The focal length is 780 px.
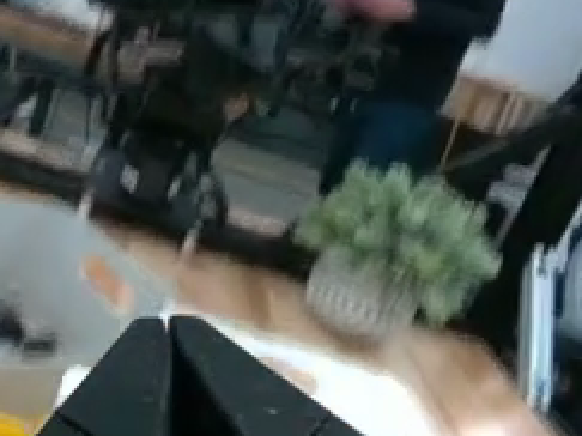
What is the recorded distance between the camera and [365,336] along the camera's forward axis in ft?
2.276

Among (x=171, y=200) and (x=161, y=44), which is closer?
(x=161, y=44)

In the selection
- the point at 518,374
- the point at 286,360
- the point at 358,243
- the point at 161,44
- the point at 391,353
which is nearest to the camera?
the point at 286,360

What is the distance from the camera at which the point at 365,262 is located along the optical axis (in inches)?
25.92

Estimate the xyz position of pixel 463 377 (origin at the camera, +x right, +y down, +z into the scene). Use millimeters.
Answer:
(142, 138, 720)

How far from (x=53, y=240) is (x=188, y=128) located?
0.287 m

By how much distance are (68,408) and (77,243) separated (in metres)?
0.415

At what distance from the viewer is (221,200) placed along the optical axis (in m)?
0.809

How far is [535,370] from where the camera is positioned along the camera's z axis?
756mm

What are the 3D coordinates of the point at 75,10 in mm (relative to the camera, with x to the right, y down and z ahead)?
(-623, -604, 2184)

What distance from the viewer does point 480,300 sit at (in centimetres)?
82.7

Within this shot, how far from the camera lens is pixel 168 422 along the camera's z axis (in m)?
0.076

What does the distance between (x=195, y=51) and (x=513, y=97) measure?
15.406ft

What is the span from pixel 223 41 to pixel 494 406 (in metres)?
0.372

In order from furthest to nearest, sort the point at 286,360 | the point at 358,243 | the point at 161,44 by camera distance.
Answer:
the point at 358,243 → the point at 161,44 → the point at 286,360

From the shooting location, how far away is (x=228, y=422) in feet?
0.246

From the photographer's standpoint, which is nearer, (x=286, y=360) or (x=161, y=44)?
(x=286, y=360)

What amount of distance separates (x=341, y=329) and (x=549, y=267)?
0.755 ft

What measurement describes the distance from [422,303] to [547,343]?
16.6 cm

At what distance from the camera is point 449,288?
673mm

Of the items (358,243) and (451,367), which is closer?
(358,243)

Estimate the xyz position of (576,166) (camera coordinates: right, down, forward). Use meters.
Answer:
(0.251, -0.047, 0.786)

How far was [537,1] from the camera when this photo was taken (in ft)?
15.867
